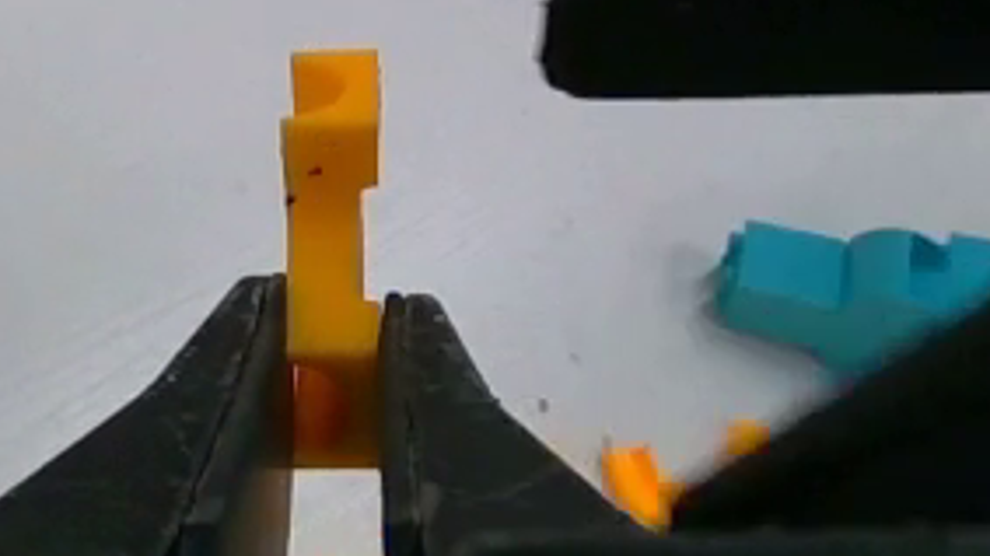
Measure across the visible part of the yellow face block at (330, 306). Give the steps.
Real size ≈ 4.3 cm
Edges: (330, 54), (330, 463)
Size in the image = 463 - 54 = 409 px
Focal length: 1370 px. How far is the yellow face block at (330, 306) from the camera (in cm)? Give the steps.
Distance = focal length * real size / size in the image = 1370 * 4.3 / 409 = 14.4 cm
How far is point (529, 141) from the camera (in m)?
0.556
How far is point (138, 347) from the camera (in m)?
0.467
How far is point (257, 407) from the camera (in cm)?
11.0
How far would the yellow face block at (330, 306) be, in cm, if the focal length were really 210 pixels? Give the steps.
Distance = focal length * real size / size in the image = 210 * 4.3 / 409 = 2.2 cm
